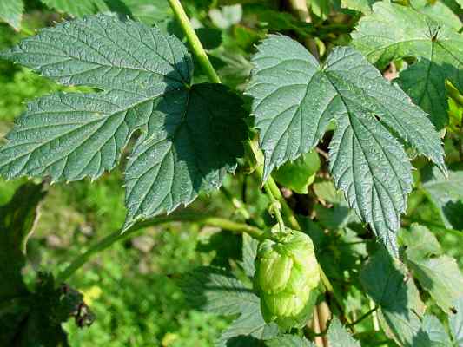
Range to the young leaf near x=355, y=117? Maybe 35.9 cm.
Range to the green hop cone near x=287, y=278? Maybe 35.9 cm.
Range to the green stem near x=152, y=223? Maybe 48.2 cm.
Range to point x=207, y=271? Maybe 48.4 cm.
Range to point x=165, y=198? Maybe 35.7 cm.
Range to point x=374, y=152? Maybe 35.5 cm.
